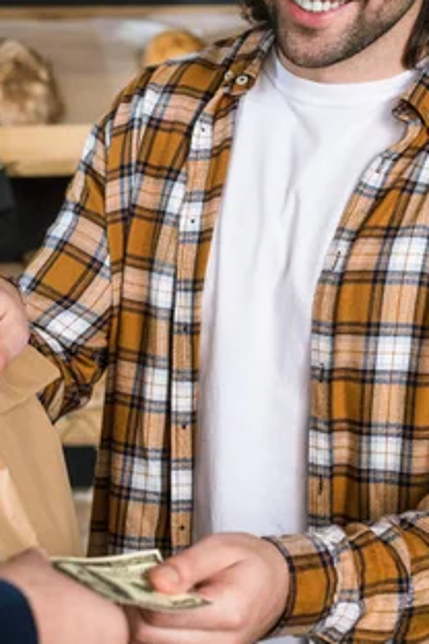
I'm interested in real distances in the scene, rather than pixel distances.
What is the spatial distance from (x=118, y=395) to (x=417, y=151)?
42 cm

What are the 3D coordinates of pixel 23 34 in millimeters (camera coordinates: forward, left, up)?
(2990, 352, 531)

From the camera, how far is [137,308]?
1.77 meters

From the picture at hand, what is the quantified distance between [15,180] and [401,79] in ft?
4.88

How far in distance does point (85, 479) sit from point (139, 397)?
138 centimetres

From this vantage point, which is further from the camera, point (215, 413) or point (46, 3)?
point (46, 3)

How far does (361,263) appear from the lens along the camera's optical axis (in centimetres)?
163

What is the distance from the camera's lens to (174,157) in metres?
1.77

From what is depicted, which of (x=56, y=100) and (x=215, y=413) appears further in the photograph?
(x=56, y=100)

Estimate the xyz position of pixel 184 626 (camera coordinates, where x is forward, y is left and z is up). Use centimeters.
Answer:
(133, 2, -24)

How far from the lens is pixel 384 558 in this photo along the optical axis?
4.85ft

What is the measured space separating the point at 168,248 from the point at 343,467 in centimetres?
30

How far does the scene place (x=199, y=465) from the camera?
1.74 metres

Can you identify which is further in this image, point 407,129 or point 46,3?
point 46,3

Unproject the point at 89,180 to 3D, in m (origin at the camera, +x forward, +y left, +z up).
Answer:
(1.83, 0.14, 0.16)

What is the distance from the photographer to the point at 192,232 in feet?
5.65

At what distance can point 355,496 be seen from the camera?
1.65 metres

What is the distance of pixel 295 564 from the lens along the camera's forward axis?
4.71ft

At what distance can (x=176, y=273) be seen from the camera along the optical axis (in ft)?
5.67

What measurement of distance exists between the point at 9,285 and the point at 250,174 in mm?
282

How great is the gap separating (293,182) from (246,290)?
0.12 meters
